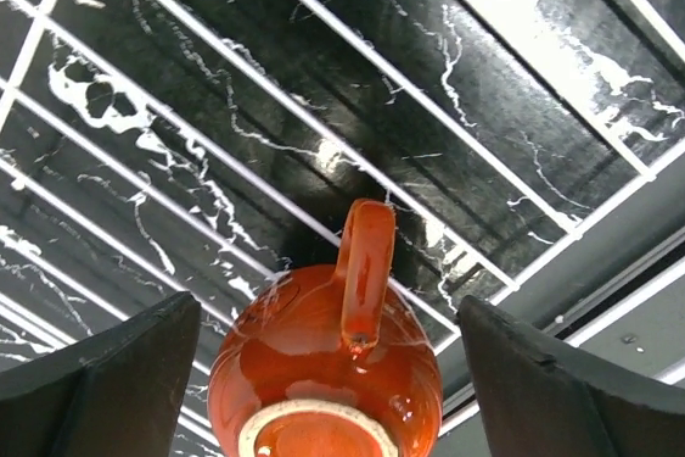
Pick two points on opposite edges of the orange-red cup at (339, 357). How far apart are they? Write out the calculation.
Actual size ~ 7.7 cm
Endpoints: (208, 396), (424, 333)
Size in the image = sqrt((424 - 208)**2 + (396 - 333)**2) = 225 px
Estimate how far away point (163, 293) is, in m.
0.230
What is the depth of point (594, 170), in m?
0.177
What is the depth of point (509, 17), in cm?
15.7
